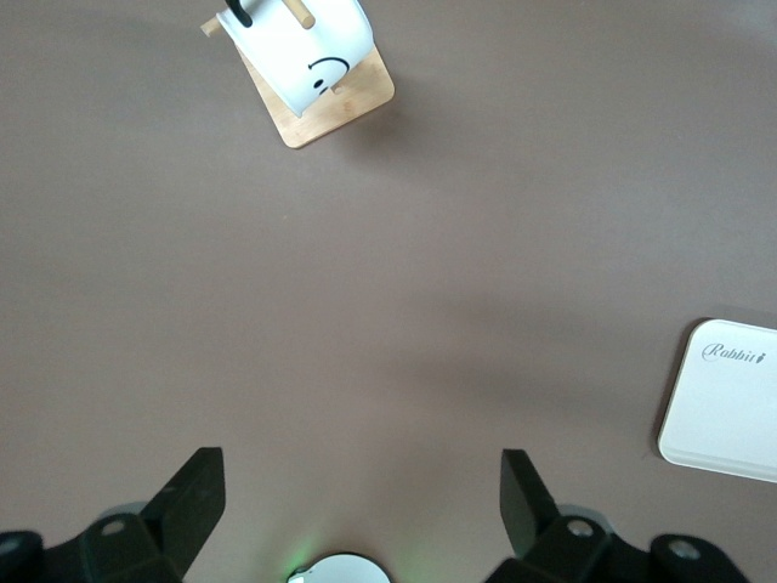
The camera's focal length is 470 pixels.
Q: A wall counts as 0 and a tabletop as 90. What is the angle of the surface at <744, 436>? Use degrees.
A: 89
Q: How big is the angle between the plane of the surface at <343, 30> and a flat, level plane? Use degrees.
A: 45
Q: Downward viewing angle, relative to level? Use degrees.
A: 81
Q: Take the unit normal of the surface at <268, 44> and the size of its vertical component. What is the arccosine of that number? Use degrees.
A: 11
